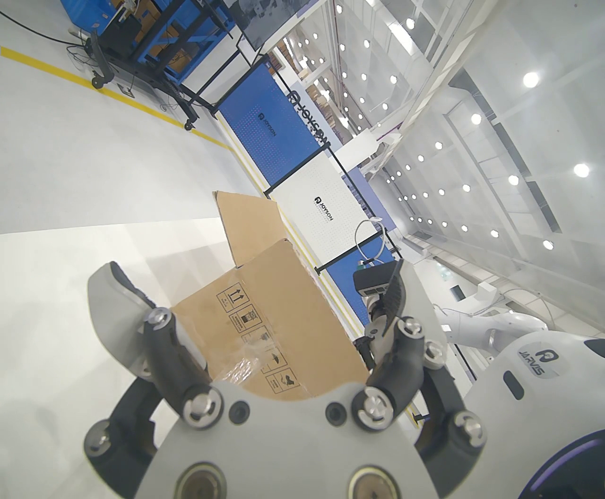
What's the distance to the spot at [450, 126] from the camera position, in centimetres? 490.2 centimetres, roughly.
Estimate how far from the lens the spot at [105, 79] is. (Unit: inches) The depth is 57.0 inches.
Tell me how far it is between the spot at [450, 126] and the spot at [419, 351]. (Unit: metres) I get 6.689 metres.
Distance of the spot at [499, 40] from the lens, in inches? 119.7 inches or so.
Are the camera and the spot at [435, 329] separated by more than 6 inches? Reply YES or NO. NO
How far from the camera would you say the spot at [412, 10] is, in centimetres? Looks like 375.9 centimetres.
